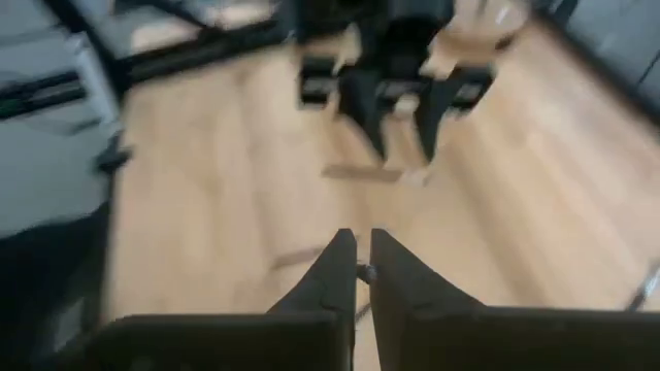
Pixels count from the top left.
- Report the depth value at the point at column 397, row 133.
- 476 millimeters.
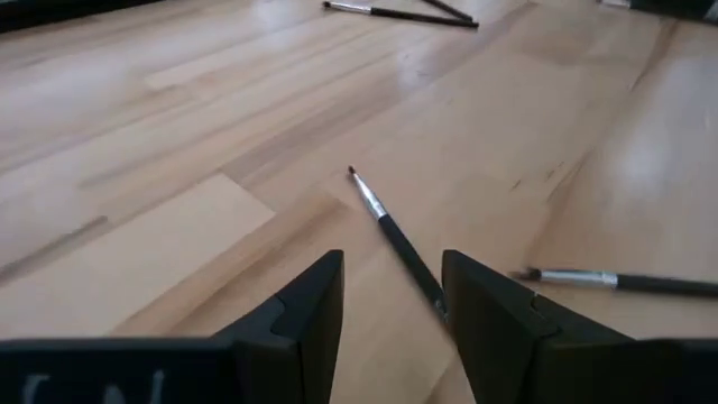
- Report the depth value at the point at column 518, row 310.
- 68 millimeters.
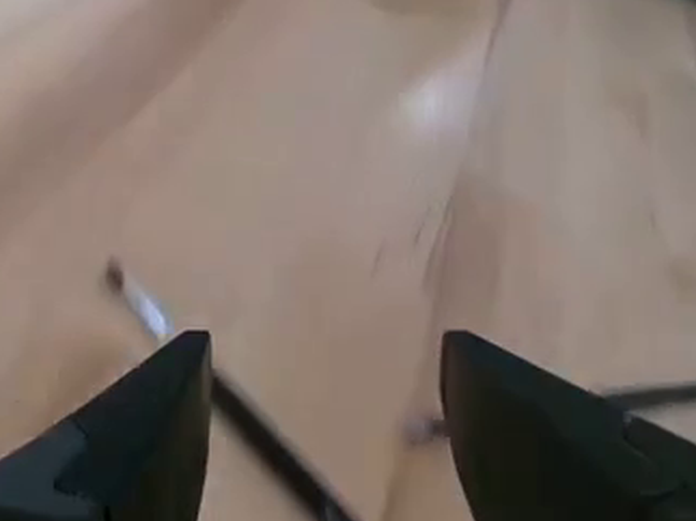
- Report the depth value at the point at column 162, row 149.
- 215 millimeters.
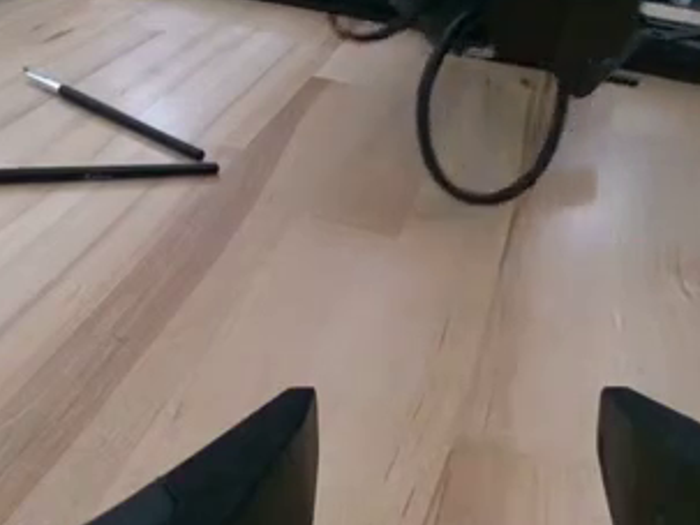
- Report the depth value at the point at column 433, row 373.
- 261 millimeters.
